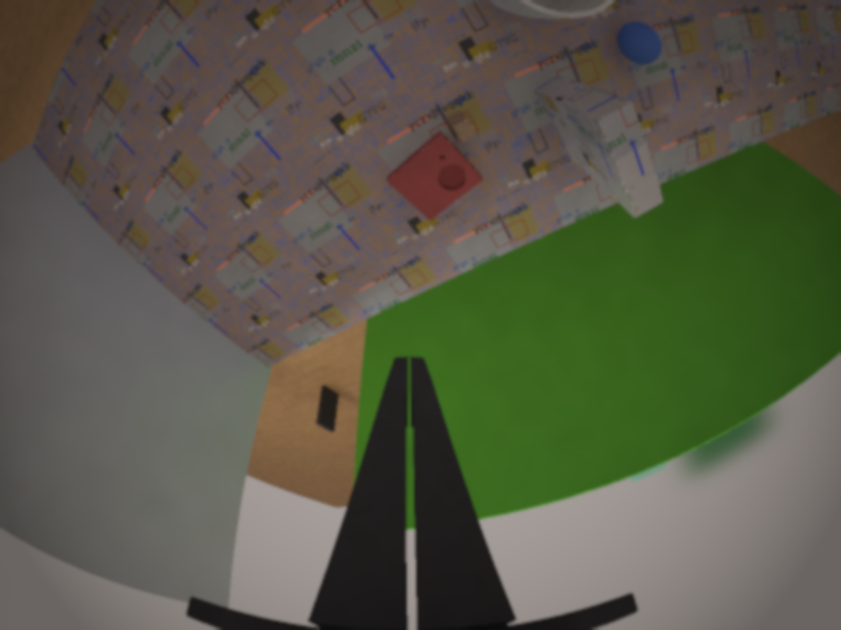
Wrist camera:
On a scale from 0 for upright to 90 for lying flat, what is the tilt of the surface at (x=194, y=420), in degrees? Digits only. 0
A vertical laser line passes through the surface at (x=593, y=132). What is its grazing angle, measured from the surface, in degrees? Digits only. 0
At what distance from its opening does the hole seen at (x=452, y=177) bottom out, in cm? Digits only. 1.2
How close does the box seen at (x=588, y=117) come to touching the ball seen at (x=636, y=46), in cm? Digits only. 8.7
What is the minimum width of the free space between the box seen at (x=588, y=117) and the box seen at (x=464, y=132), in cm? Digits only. 9.2
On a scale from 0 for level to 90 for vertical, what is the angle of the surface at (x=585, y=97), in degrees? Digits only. 90
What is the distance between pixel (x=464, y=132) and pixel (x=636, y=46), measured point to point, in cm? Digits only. 23.7
